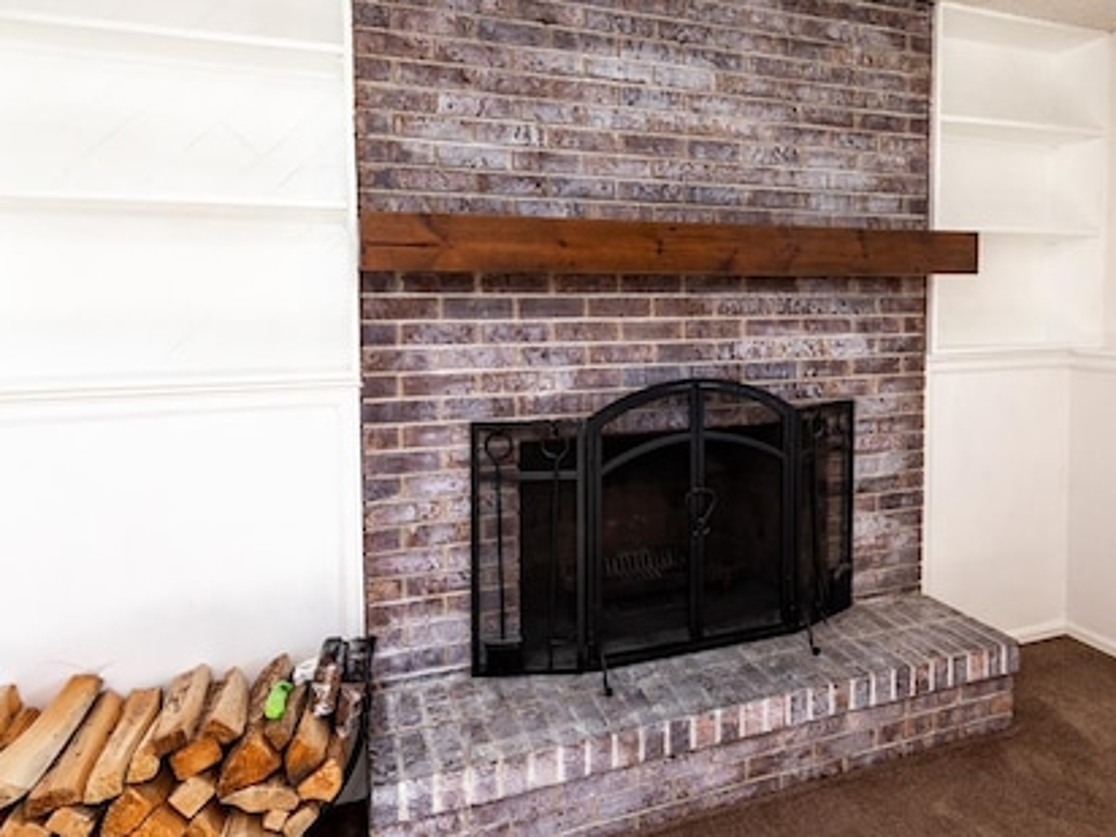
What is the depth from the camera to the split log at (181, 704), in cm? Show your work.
Opposite edges: (199, 664), (164, 756)
Physical size parallel to the image plane ≈ 22.5 cm
Size in the image = √((199 - 164)² + (756 - 664)²) = 98 px
Focal length ≈ 890 px
Distance = focal length · physical size / size in the image = 890 · 22.5 / 98 = 204.3 cm
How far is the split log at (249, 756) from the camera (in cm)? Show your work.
Opposite edges: (270, 740), (219, 794)
Physical size parallel to the image plane ≈ 16.1 cm
Size in the image = √((270 - 219)² + (794 - 740)²) = 74 px
Distance = focal length · physical size / size in the image = 890 · 16.1 / 74 = 193.6 cm
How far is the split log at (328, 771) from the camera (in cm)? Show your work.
Opposite edges: (351, 742), (302, 801)
Physical size parallel to the image plane ≈ 16.6 cm
Size in the image = √((351 - 302)² + (801 - 742)²) = 77 px
Distance = focal length · physical size / size in the image = 890 · 16.6 / 77 = 191.9 cm
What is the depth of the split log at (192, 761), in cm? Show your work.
Opposite edges: (170, 770), (221, 744)
Physical size parallel to the image plane ≈ 12.2 cm
Size in the image = √((221 - 170)² + (770 - 744)²) = 57 px
Distance = focal length · physical size / size in the image = 890 · 12.2 / 57 = 190.5 cm
